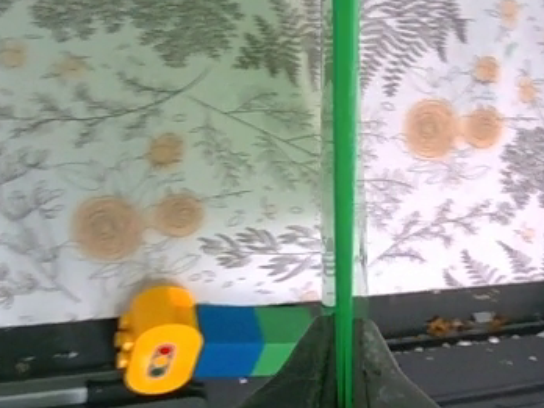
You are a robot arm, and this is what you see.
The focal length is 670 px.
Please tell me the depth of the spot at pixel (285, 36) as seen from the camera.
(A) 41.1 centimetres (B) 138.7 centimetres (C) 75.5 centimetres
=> A
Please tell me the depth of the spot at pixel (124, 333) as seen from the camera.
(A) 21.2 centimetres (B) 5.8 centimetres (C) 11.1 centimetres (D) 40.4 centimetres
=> D
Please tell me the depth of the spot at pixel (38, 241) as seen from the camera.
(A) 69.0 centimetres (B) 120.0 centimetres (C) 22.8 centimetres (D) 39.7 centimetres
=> D
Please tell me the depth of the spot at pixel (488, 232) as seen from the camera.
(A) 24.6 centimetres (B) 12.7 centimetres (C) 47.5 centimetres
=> C
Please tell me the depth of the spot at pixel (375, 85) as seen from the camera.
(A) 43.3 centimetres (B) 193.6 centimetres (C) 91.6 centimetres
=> A
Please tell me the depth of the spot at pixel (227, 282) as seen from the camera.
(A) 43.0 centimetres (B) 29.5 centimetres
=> A
